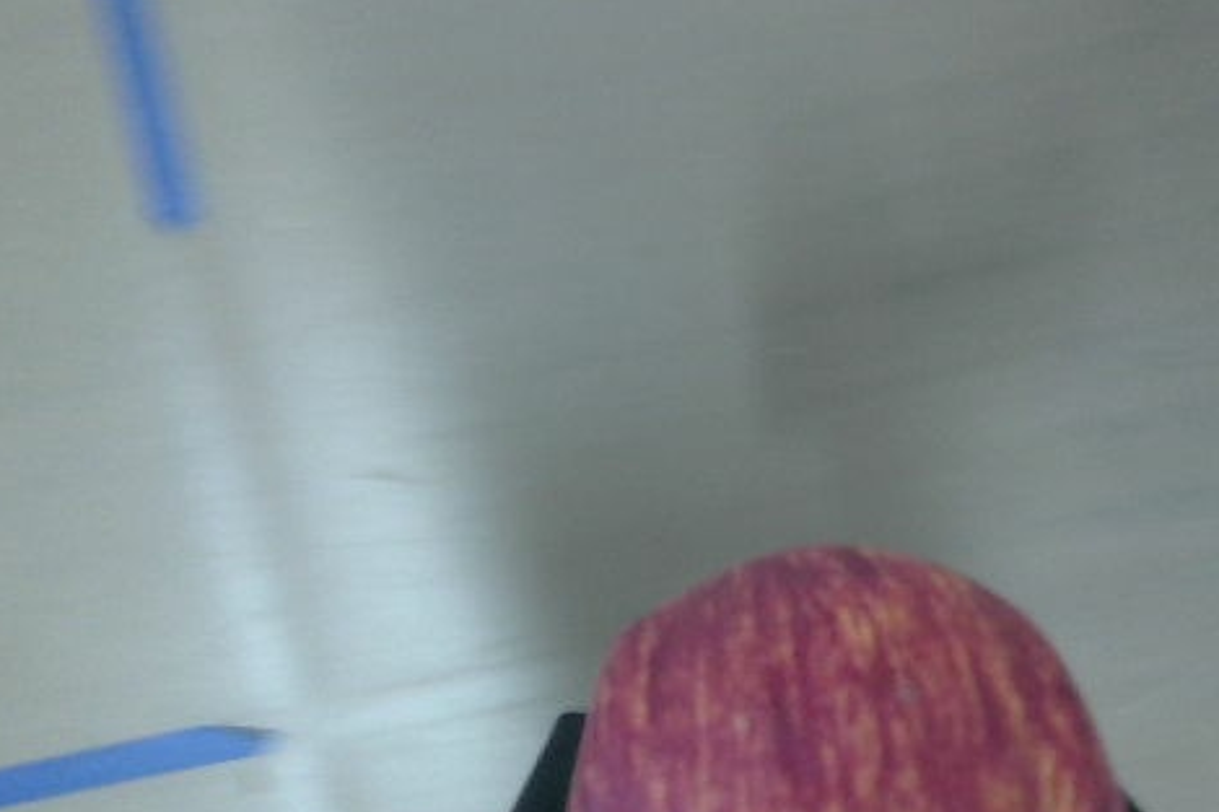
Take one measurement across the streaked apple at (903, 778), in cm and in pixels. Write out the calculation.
Actual size ≈ 5.1 cm
Endpoints: (577, 778), (1111, 778)
Size in pixels = 1111 - 577 = 534 px
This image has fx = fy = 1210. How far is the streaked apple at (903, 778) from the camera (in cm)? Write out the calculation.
Depth = focal length · actual size / size in pixels = 1210 · 5.1 / 534 = 11.6 cm
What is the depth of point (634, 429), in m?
0.27
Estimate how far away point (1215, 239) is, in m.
0.26
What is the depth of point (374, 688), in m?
0.29
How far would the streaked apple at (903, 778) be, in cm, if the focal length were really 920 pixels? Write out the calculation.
Depth = focal length · actual size / size in pixels = 920 · 5.1 / 534 = 8.8 cm
